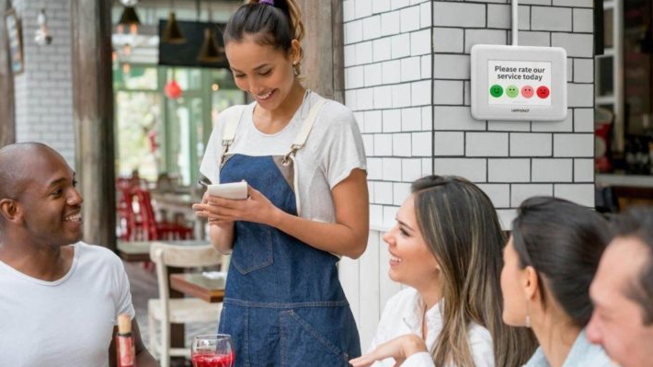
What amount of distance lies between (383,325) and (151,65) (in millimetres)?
20840

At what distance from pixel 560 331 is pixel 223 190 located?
949 mm

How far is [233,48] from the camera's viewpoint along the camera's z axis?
251 cm

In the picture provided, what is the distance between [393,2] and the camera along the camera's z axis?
3.88 metres

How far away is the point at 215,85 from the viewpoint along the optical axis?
1911cm

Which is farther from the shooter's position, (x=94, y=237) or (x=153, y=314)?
(x=94, y=237)

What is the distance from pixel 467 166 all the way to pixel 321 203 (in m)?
1.25

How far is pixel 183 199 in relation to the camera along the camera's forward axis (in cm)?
1208

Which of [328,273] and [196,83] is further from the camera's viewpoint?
[196,83]

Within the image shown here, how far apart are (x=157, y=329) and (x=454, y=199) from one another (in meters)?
5.44

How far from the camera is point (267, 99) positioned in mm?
2545

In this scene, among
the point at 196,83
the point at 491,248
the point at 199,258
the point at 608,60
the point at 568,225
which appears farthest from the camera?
the point at 196,83

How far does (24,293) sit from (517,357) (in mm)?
1101

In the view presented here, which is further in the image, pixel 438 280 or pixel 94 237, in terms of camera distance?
pixel 94 237

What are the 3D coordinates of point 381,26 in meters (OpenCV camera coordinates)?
(0.22, -0.62, 3.98)

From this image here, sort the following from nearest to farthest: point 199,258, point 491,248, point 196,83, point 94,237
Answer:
1. point 491,248
2. point 199,258
3. point 94,237
4. point 196,83

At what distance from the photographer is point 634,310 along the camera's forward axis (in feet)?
4.00

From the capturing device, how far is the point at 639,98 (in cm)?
1176

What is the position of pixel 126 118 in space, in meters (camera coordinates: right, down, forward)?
(-4.66, -1.52, 23.44)

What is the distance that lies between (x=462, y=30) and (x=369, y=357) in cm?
192

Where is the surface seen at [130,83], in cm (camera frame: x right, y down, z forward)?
(-443, -226, 2273)

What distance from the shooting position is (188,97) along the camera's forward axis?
22.6 m

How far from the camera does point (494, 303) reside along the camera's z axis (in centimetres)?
216
